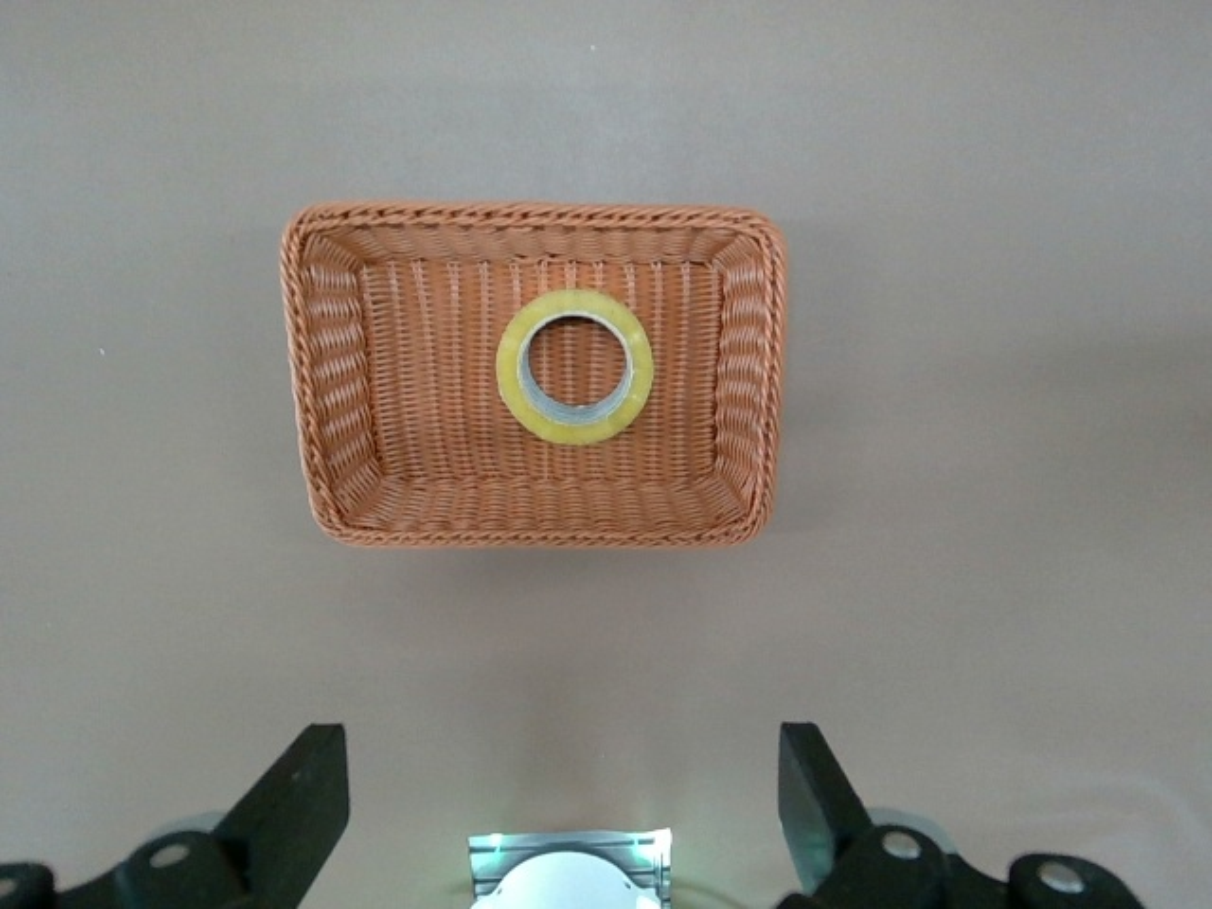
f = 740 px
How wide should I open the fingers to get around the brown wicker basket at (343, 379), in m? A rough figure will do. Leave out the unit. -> 0.24
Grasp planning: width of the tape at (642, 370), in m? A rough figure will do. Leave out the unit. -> 0.11
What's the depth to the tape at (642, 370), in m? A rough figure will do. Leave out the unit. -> 0.53
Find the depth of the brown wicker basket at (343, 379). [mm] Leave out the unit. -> 547
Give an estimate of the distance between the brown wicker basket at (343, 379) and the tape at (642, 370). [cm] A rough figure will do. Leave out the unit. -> 22
